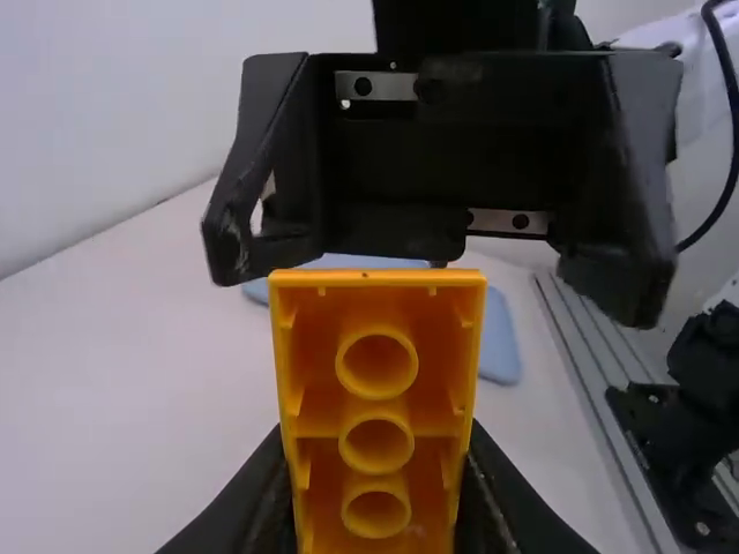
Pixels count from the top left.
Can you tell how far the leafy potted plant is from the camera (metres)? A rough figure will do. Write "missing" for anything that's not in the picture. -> missing
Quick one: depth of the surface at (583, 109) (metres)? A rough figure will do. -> approximately 0.13 m
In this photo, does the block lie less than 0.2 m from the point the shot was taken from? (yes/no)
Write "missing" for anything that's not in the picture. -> yes
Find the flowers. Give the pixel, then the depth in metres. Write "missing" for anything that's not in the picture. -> missing
